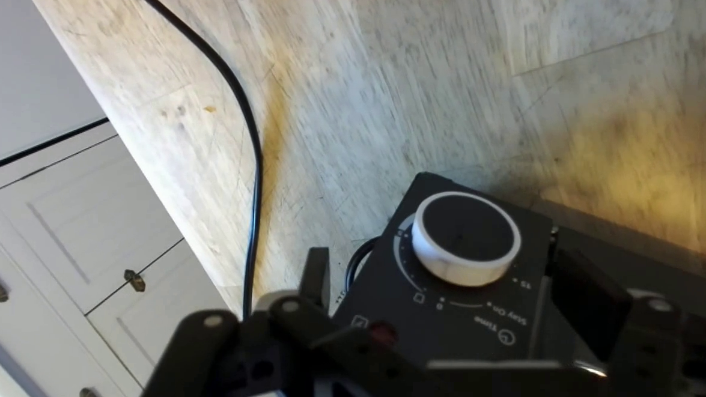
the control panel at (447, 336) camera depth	0.165 m
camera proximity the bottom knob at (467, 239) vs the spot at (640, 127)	The bottom knob at (467, 239)
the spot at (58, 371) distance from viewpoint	1.202 m
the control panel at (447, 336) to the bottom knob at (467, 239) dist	0.039 m
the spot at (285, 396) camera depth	0.114 m
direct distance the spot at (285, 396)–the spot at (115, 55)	0.308 m
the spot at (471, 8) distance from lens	0.210 m
